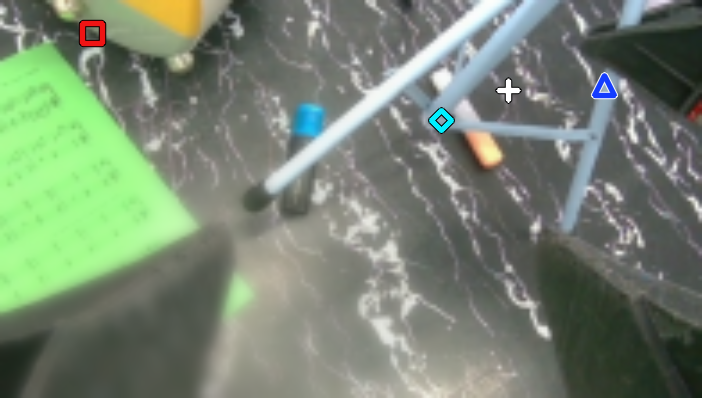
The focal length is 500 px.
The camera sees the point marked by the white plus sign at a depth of 56.1 cm.
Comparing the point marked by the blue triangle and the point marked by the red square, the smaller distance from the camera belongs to the point marked by the blue triangle.
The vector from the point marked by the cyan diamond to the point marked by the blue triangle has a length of 15.0 cm.
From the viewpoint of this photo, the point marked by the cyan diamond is 46.1 cm away.
